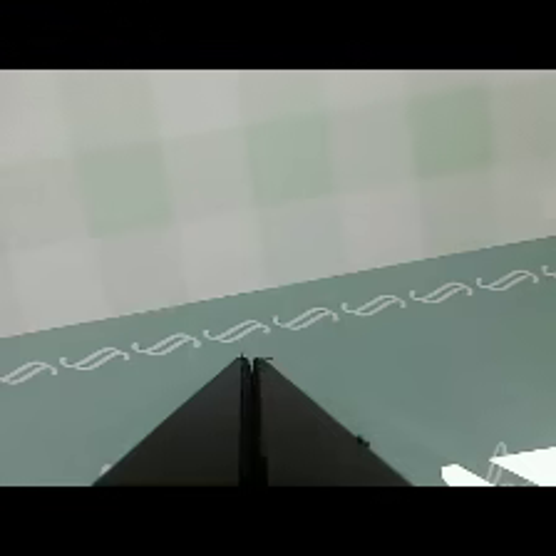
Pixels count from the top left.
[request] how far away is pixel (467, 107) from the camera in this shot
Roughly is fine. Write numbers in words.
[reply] Eleven inches
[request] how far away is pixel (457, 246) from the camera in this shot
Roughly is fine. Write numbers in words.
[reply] Twelve inches
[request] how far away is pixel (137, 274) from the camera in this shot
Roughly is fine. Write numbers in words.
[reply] Eleven inches
